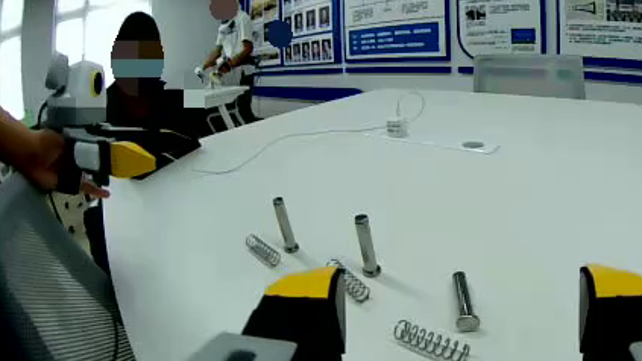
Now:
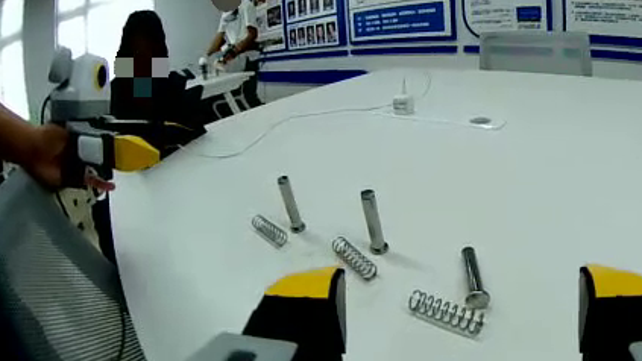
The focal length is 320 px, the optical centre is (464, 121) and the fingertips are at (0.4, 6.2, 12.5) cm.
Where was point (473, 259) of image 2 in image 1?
[464, 283]
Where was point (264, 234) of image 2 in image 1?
[257, 253]
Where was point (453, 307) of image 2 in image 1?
[437, 337]
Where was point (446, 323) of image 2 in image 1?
[431, 353]
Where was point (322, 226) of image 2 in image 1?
[315, 250]
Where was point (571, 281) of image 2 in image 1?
[569, 287]
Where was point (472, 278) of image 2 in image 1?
[463, 302]
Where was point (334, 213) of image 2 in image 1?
[328, 236]
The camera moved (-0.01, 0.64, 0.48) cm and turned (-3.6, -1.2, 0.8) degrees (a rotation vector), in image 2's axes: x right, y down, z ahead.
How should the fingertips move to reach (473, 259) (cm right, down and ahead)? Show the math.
In image 1: (464, 283)
Lens distortion: too large to triangulate
Depth by eye: about 22.8 cm
Right of the camera: about 0.7 cm
Down from the camera: about 10.5 cm
From the fingertips = (right, down, depth) - fingertips = (0.7, 10.5, 22.8) - (0.4, 6.2, 12.5) = (0.3, 4.3, 10.3) cm
Between the fingers? no
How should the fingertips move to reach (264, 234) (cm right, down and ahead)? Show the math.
In image 1: (257, 253)
Lens distortion: too large to triangulate
Depth by eye: about 25.7 cm
Right of the camera: about -19.6 cm
Down from the camera: about 11.2 cm
From the fingertips = (right, down, depth) - fingertips = (-19.6, 11.2, 25.7) - (0.4, 6.2, 12.5) = (-20.0, 5.0, 13.2) cm
Between the fingers? no
